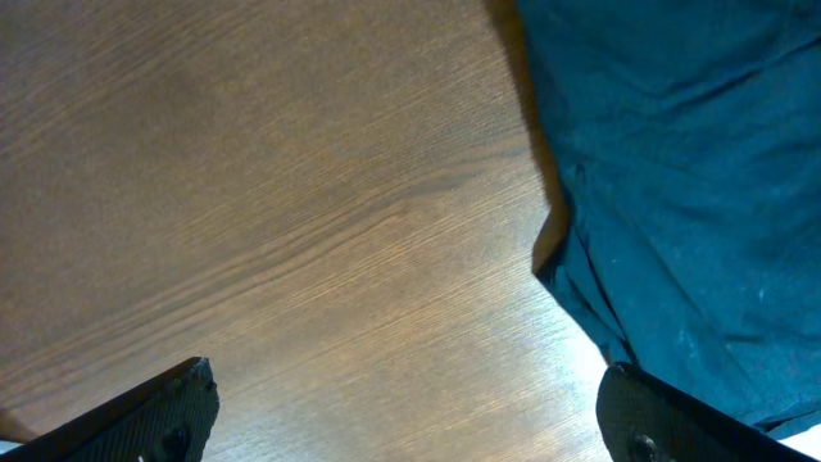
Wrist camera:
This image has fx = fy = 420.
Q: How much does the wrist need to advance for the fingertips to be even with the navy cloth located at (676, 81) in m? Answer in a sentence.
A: Moving straight along its axis, the tool tip reaches the level of the navy cloth located at (676, 81) after 0.21 m.
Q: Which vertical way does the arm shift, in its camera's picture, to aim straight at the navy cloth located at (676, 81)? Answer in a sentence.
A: For the fingers to point right at the navy cloth located at (676, 81), the wrist-cam view says move up.
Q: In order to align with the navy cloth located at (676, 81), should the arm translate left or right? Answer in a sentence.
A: The navy cloth located at (676, 81) lies to the gripper's right.
